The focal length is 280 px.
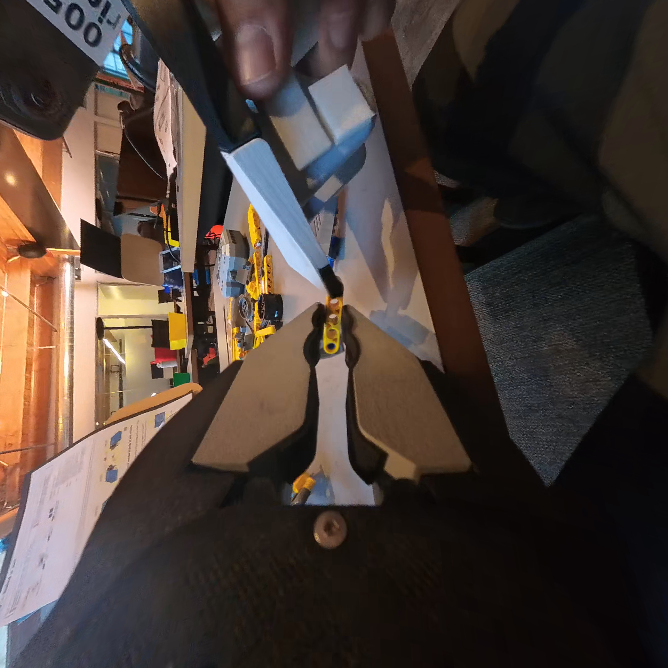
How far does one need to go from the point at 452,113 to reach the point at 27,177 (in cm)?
633.6

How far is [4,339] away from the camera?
4.461 metres

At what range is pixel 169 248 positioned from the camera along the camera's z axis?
1.961 m

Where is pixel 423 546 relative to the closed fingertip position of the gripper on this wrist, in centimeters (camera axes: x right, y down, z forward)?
(1.5, 5.1, -10.5)

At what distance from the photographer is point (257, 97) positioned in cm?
9.5

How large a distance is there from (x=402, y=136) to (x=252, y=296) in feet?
0.908

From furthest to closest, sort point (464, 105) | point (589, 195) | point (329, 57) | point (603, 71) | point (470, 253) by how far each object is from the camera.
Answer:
point (470, 253) → point (464, 105) → point (589, 195) → point (603, 71) → point (329, 57)

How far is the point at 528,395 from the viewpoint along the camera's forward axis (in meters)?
0.722

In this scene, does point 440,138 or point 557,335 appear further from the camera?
point 557,335

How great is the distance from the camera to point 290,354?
0.321 ft

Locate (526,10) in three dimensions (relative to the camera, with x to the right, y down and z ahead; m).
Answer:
(0.113, -0.189, 0.164)

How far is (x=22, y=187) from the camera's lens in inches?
163.55

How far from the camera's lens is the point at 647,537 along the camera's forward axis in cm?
13.4

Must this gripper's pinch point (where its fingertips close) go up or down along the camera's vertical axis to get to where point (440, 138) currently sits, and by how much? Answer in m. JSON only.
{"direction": "up", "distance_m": 0.153}

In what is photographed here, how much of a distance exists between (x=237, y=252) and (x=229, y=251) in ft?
0.037

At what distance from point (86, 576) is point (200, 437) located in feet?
0.094

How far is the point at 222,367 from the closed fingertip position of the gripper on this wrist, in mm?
665

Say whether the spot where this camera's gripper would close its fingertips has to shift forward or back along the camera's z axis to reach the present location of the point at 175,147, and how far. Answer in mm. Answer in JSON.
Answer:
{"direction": "forward", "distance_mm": 336}

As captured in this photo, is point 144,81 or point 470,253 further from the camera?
point 470,253

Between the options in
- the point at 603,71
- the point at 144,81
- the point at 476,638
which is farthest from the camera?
the point at 144,81

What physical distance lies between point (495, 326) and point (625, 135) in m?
0.727

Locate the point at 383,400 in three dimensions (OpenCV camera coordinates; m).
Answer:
(0.014, 0.019, 0.080)

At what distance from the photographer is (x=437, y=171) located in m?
0.273

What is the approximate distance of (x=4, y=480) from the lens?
15.415 ft

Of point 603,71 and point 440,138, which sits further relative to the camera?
point 440,138

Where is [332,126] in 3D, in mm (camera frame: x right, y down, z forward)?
(0, -76, 103)

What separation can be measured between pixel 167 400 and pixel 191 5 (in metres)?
0.714
